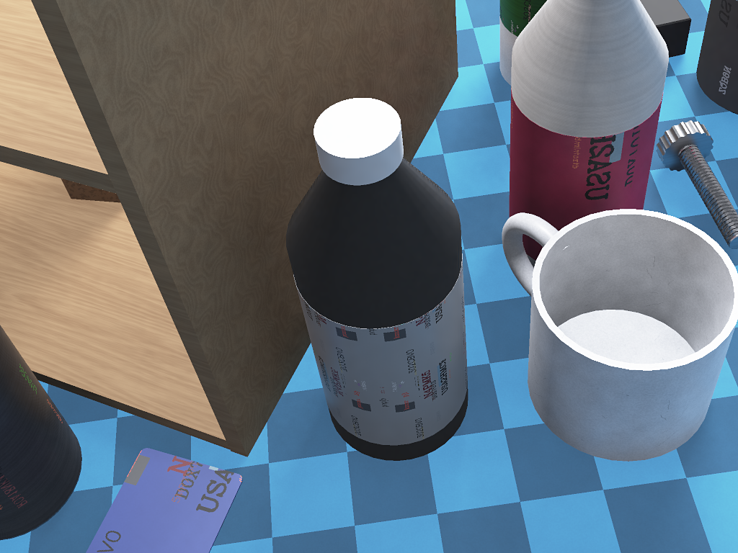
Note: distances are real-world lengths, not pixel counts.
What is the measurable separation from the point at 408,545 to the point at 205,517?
9.4cm

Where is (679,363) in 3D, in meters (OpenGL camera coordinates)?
(0.121, -0.034, -0.382)

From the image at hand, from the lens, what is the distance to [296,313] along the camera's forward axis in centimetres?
47.1

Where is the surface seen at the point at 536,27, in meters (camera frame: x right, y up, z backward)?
(0.071, 0.105, -0.414)

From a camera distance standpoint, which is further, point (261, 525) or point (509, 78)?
point (509, 78)

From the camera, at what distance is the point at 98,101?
0.947 ft

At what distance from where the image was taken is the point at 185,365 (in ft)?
1.60

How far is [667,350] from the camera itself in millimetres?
469

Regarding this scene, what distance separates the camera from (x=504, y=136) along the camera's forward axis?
1.892 ft

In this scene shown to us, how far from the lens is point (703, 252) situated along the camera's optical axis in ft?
1.39

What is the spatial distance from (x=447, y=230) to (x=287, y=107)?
91mm

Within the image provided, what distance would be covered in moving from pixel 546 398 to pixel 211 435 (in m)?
0.16

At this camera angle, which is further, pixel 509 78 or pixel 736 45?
pixel 509 78

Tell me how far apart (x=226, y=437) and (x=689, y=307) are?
0.733 ft

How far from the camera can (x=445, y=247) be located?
36.2 cm

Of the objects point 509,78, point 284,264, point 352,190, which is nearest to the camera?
point 352,190

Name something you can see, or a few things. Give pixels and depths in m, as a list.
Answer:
- mug (628, 316): 0.484 m
- bottle (381, 286): 0.354 m

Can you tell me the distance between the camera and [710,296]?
0.43m
